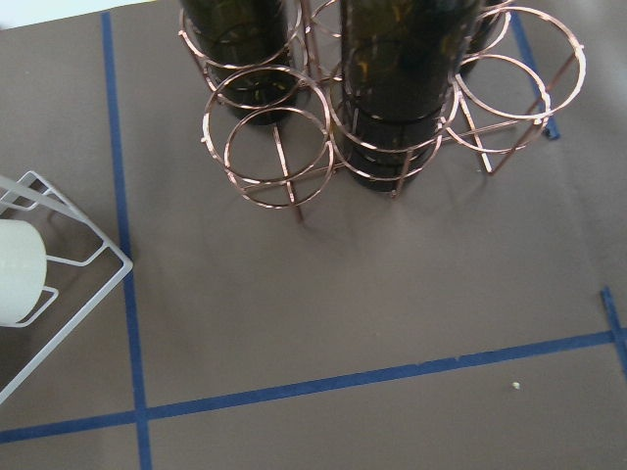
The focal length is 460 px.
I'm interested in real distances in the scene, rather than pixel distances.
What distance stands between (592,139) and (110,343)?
0.46m

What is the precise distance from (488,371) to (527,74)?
27.3 centimetres

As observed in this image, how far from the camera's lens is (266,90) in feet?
1.24

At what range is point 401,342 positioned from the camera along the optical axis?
380 mm

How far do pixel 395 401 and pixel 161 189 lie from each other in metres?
0.28

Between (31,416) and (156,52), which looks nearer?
(31,416)

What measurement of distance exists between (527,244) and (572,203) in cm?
5.6

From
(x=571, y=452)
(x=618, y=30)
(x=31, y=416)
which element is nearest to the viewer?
(x=571, y=452)

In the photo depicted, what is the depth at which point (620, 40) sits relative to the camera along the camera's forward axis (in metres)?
0.43

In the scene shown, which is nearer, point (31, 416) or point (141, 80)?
point (31, 416)

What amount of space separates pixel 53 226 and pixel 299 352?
0.25 metres

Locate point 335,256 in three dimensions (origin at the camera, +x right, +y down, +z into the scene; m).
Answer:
(0.019, 0.016, 0.398)

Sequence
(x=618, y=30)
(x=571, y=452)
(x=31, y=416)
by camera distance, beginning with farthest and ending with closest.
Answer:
1. (x=618, y=30)
2. (x=31, y=416)
3. (x=571, y=452)

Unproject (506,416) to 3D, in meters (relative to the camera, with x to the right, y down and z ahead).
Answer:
(0.154, 0.143, 0.363)

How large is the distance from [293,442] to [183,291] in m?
0.16

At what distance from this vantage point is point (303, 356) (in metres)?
0.38

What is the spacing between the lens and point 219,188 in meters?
0.42

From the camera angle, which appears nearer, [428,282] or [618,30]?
[428,282]

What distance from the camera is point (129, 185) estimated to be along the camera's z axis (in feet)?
1.38

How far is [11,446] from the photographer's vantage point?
378 millimetres

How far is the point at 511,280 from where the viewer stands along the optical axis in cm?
38.6

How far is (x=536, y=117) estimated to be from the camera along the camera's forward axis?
31.6 cm

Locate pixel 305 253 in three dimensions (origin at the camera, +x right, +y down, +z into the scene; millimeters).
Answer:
(-8, 14, 400)
